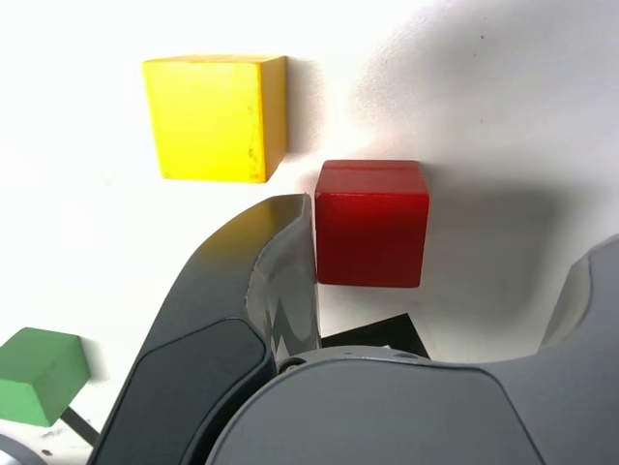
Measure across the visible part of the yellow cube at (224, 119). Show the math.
Physical span ≈ 5.2 cm
Endpoints: (151, 119), (286, 119)
Apparent span = 286 − 151 = 135 px
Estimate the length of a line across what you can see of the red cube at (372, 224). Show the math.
Physical span ≈ 5.4 cm
Endpoints: (372, 160), (372, 287)
Apparent span = 287 − 160 = 127 px
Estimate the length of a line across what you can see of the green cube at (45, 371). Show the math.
Physical span ≈ 5.8 cm
Endpoints: (45, 330), (45, 426)
Apparent span = 426 − 330 = 96 px
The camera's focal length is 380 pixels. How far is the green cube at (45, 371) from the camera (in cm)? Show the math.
Distance = focal length × physical span / apparent span = 380 × 5.8 / 96 = 23.0 cm
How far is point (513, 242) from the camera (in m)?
0.176
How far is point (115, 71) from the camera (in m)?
0.163
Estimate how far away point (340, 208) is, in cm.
13.6
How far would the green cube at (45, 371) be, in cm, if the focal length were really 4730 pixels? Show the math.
Distance = focal length × physical span / apparent span = 4730 × 5.8 / 96 = 285.8 cm
